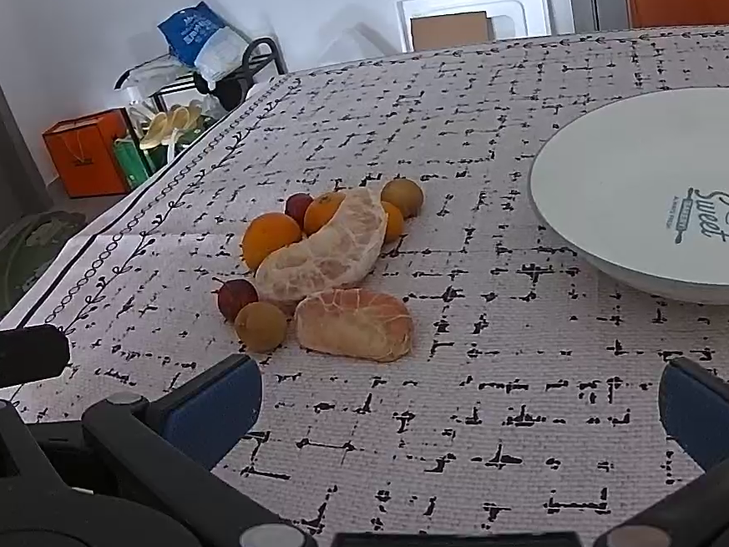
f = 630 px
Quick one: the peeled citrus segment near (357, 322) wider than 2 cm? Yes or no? yes
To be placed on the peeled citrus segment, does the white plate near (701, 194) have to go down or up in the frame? down
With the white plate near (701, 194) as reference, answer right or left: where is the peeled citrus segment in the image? left
